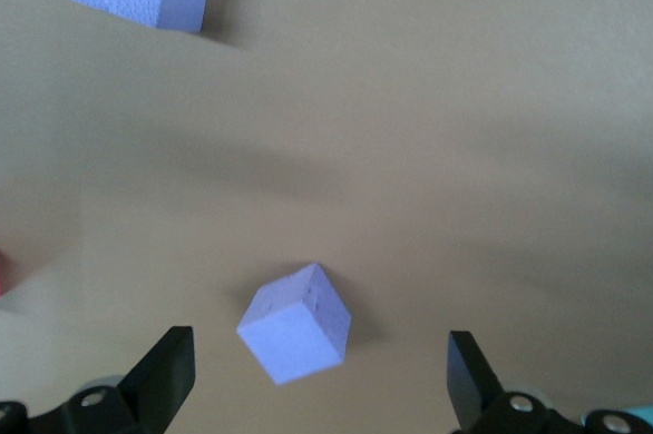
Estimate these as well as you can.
In the pointing direction, the distance still to close between the jaws and the purple block is 14.8 centimeters.
Taken left-right from the claw, the purple block is located 2.9 centimeters to the left.
